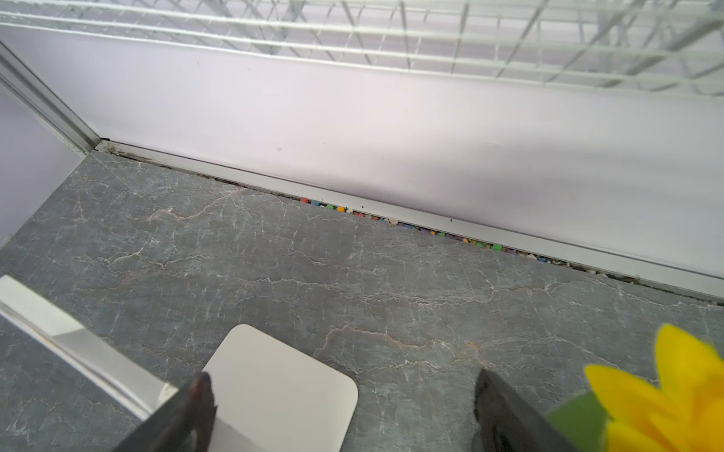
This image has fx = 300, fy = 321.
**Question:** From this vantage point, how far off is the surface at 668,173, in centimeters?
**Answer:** 24.0 centimeters

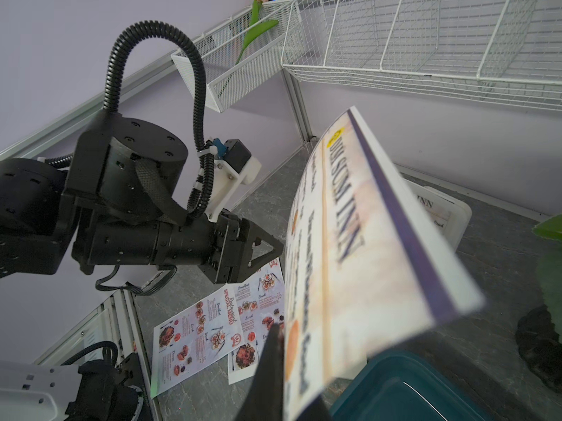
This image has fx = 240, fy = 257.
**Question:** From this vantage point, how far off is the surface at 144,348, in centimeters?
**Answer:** 53.3 centimeters

